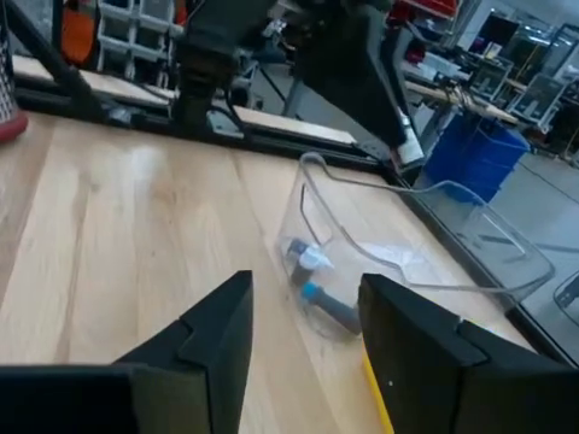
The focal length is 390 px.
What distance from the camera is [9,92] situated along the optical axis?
0.398 meters

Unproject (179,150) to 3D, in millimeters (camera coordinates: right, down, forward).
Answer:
(-157, -94, 542)

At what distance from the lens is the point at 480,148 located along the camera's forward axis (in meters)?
2.946

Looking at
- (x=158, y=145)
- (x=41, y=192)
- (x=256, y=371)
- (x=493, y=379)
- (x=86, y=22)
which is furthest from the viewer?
(x=86, y=22)

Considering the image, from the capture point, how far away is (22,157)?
40.3cm

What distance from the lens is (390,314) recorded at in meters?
0.085

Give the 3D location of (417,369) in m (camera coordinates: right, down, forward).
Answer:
(0.024, 0.029, 0.073)

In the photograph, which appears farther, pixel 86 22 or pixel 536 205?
pixel 536 205

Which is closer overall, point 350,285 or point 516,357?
point 516,357

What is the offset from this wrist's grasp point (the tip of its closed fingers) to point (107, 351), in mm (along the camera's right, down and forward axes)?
(-135, 77, 161)

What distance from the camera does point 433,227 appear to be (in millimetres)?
623

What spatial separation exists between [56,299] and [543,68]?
5913mm

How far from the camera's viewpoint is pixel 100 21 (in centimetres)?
180.7

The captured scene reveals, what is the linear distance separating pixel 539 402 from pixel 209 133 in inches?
22.58

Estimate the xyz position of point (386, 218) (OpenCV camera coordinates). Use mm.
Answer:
(149, 3, 609)

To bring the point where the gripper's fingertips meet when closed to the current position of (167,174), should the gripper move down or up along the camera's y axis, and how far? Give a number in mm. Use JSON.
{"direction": "up", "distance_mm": 73}

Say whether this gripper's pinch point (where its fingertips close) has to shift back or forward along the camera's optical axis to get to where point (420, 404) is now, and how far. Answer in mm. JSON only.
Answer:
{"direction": "back", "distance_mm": 37}

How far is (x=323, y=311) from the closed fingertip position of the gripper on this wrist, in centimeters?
26.8

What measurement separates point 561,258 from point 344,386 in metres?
3.285

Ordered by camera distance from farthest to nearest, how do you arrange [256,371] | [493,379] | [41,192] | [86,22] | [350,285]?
[86,22]
[41,192]
[350,285]
[256,371]
[493,379]

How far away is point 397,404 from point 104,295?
0.931 ft

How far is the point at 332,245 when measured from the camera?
334 mm

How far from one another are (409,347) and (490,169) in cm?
340.6

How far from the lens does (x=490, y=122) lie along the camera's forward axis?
117.73 inches

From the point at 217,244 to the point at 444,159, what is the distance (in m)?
3.175

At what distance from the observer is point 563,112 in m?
4.836

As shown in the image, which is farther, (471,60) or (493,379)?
(471,60)
